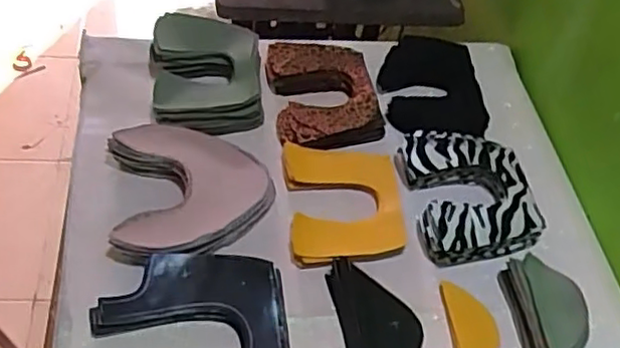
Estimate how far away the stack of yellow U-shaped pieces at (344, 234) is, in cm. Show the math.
Edge pixels: (290, 229), (406, 229)
Real size: about 12.9 cm
Apparent size = 406 - 290 = 116 px
Focal length: about 660 px
Distance = focal length * real size / apparent size = 660 * 12.9 / 116 = 73.4 cm
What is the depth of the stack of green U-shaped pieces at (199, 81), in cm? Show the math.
Edge pixels: (206, 17), (206, 133)
Real size: about 14.8 cm
Apparent size = 133 - 17 = 116 px
Distance = focal length * real size / apparent size = 660 * 14.8 / 116 = 84.2 cm
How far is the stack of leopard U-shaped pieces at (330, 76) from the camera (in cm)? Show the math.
Edge pixels: (270, 89), (374, 89)
Real size: about 13.4 cm
Apparent size = 374 - 270 = 104 px
Distance = focal length * real size / apparent size = 660 * 13.4 / 104 = 85.0 cm
